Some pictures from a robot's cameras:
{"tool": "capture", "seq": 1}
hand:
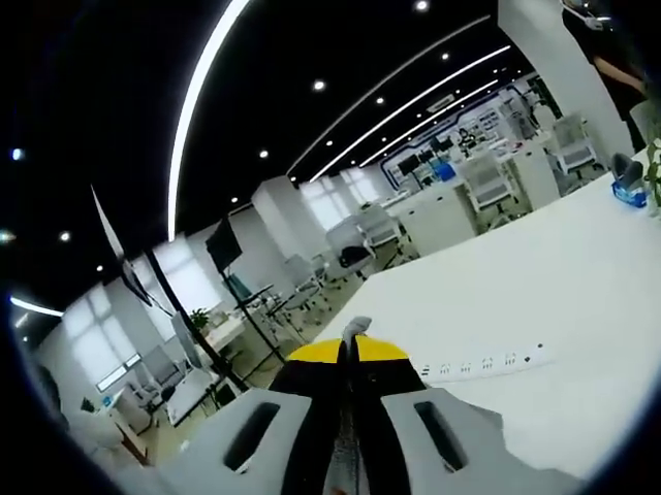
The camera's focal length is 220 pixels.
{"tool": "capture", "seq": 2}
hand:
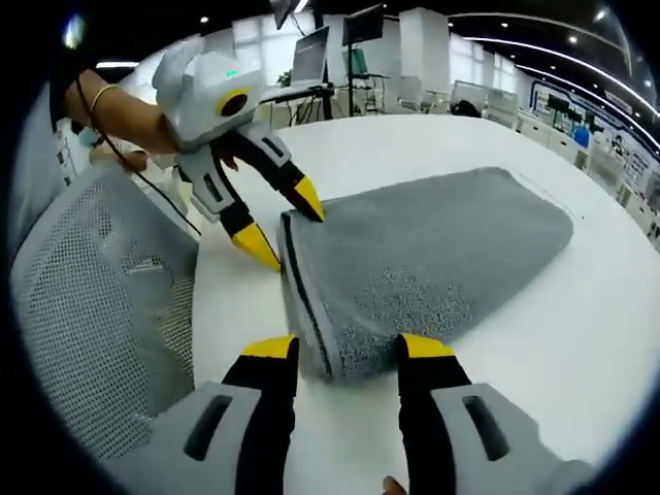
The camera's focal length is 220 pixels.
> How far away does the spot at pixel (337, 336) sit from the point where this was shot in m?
Maybe 0.13 m.
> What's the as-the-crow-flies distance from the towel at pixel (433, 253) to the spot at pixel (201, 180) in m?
Looks like 0.20 m.
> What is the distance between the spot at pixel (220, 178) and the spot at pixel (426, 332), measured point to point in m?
approx 0.19 m
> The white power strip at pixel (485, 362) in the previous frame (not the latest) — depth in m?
Looks like 0.28 m.
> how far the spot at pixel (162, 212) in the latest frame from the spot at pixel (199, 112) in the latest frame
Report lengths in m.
Looks like 0.15 m.
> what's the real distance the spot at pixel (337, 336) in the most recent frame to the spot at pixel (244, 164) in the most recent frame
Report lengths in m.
About 0.39 m apart.
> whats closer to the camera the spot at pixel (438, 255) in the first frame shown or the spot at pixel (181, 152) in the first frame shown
The spot at pixel (438, 255) in the first frame shown is nearer the lens.
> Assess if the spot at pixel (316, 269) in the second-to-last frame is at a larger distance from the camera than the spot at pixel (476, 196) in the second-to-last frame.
Yes
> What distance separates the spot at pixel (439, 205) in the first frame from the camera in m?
The spot at pixel (439, 205) in the first frame sits about 2.31 m away.
